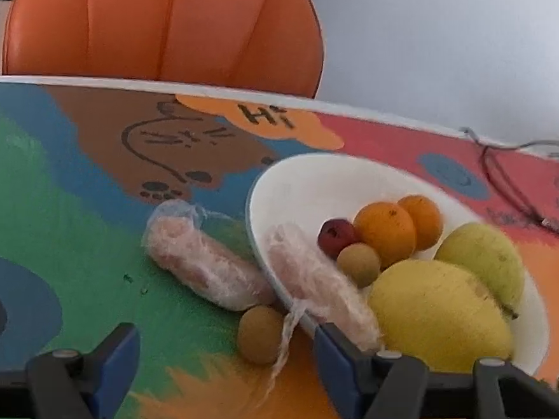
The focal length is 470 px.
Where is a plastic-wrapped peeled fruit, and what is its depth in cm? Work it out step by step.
Location: (201, 256)
Edge pixels: (184, 284), (224, 244)
Span in the image = √((224 - 184)² + (284 - 244)²) = 57 px
True span ≈ 3.0 cm
Depth = focal length · true span / span in the image = 470 · 3.0 / 57 = 24.7 cm
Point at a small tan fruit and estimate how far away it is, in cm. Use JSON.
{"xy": [358, 264], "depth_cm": 25.8}
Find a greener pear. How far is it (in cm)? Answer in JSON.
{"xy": [484, 258], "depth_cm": 23.8}
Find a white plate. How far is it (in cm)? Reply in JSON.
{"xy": [299, 178], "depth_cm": 30.1}
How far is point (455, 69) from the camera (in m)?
1.12
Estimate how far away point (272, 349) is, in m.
0.21
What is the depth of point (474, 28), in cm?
104.0
